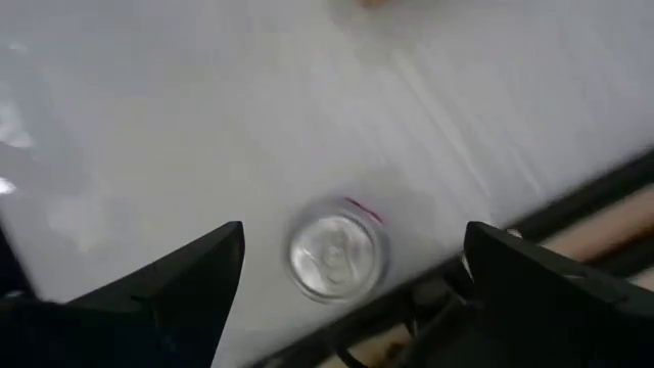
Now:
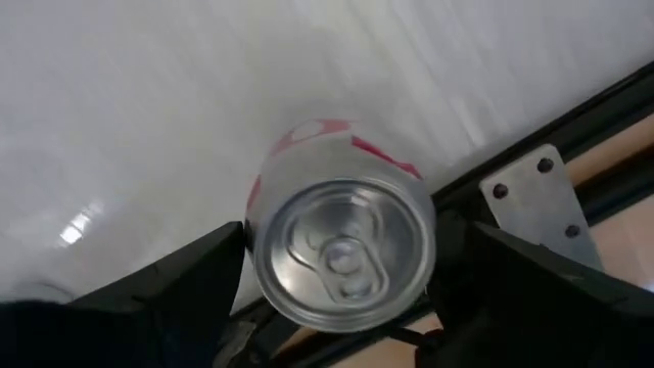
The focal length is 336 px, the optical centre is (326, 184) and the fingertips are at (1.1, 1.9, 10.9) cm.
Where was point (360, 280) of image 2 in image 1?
[340, 273]
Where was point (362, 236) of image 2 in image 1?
[348, 247]
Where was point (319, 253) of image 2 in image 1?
[320, 253]
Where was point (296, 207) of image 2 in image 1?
[312, 228]
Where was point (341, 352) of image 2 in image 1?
out of view
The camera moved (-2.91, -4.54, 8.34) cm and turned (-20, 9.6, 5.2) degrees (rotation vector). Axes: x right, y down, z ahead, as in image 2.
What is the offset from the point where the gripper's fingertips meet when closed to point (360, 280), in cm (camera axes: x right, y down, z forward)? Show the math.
Match in image 1: (340, 273)
Lens distortion: small
Without the rotation = (340, 273) rotated by (20, -9.6, -5.2) degrees = (286, 155)
Shift in y = 155 - 280 = -125 px
Pixels from centre = 155 - 184 = -29 px
Depth = (focal length · move down - pixels from centre · move ahead) / shift = (336 · (-4.54) - (-29) · 8.34) / (-125) = (-1525.44 - (-241.86)) / (-125) = -1283.58 / (-125) = 10.3 cm
Right of the camera = (x - centre x) · depth / focal length = (360 - 326) · 10.3 / 336 = 1.0 cm
Down from the camera = (y - centre y) · depth / focal length = (280 - 184) · 10.3 / 336 = 2.9 cm
Offset = (right, down, depth) - fingertips = (1.0, 2.9, 10.3) - (1.1, 1.9, 10.9) = (-0.1, 1.0, -0.6) cm
Would the fingertips close on that exact spot? yes
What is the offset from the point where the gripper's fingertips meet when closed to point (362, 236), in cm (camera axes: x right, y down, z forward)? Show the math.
Match in image 1: (348, 247)
Lens distortion: small
Without the rotation = (348, 247) rotated by (20, -9.6, -5.2) degrees = (291, 129)
Shift in y = 129 - 236 = -107 px
Pixels from centre = 129 - 184 = -55 px
Depth = (focal length · move down - pixels from centre · move ahead) / shift = (336 · (-4.54) - (-55) · 8.34) / (-107) = (-1525.44 - (-458.7)) / (-107) = -1066.74 / (-107) = 10.0 cm
Right of the camera = (x - centre x) · depth / focal length = (362 - 326) · 10.0 / 336 = 1.1 cm
Down from the camera = (y - centre y) · depth / focal length = (236 - 184) · 10.0 / 336 = 1.5 cm
Offset = (right, down, depth) - fingertips = (1.1, 1.5, 10.0) - (1.1, 1.9, 10.9) = (0.0, -0.4, -0.9) cm
Would the fingertips close on that exact spot? yes
